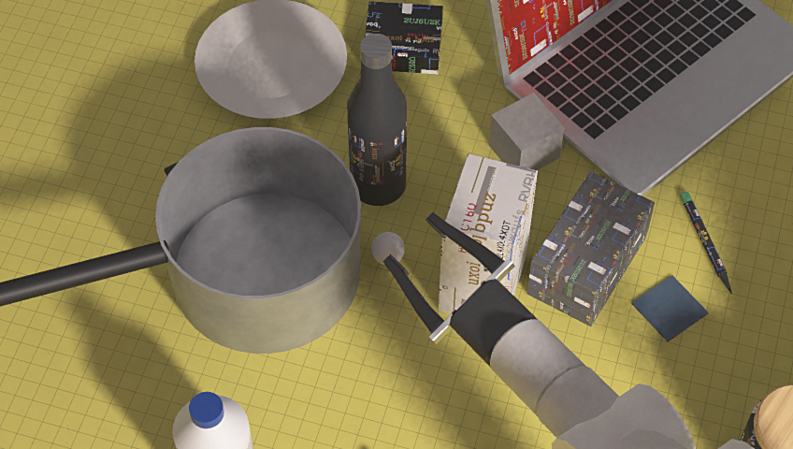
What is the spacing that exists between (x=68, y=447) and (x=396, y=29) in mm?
590

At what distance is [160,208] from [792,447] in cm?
63.7

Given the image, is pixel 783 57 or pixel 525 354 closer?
pixel 525 354

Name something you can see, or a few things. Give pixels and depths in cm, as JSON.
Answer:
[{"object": "cube", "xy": [526, 134], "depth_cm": 168.0}, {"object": "laptop", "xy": [641, 74], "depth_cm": 177.7}]

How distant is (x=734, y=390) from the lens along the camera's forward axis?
5.182 ft

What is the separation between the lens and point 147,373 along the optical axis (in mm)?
1589

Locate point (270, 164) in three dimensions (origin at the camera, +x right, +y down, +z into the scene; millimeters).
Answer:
(-130, -63, 1657)

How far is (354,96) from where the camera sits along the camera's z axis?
157.6 cm

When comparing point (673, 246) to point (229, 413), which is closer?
point (229, 413)

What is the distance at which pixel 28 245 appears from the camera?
5.480ft

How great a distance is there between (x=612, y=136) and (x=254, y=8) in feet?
1.43

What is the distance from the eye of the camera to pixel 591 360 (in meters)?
1.60

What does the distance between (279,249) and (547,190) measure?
0.964ft

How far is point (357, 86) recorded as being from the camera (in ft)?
5.15

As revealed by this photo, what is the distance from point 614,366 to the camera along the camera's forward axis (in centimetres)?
159.4

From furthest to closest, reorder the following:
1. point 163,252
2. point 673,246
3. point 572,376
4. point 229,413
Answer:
point 673,246 > point 163,252 > point 229,413 > point 572,376

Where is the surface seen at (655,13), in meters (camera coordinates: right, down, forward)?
(0.295, -0.241, 1.825)

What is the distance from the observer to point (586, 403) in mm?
1225
